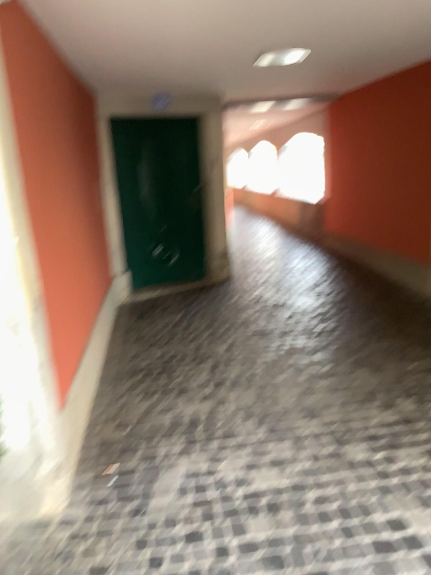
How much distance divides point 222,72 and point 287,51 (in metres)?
0.61

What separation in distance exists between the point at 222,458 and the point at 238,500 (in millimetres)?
309

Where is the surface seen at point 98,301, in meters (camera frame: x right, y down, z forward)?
(-1.04, 0.13, 4.23)

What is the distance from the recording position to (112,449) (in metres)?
2.51

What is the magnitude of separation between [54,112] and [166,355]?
1.87 metres

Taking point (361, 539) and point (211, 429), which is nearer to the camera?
point (361, 539)

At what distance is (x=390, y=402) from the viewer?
279 centimetres

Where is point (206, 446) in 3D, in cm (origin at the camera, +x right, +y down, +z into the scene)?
(-5, 83, 248)

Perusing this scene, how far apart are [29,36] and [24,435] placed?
184 cm

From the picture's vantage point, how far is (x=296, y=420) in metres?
2.68

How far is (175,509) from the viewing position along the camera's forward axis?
2.06 m

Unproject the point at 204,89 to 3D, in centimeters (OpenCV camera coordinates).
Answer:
(-11, -183, 448)

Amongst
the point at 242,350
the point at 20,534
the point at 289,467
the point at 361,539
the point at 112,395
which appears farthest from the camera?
the point at 242,350

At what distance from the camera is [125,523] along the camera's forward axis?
78.7 inches

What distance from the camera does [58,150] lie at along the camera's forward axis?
2.83 metres

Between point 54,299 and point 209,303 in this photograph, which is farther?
point 209,303

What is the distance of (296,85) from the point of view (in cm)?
473

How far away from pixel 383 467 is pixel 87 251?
2551mm

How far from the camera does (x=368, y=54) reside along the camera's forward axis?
3.63 metres

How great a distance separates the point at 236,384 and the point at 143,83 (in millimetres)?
2545

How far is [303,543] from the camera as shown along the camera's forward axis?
1839 millimetres

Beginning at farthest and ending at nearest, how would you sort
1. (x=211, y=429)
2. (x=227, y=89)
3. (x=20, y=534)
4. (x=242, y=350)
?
(x=227, y=89)
(x=242, y=350)
(x=211, y=429)
(x=20, y=534)

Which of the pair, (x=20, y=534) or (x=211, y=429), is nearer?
(x=20, y=534)
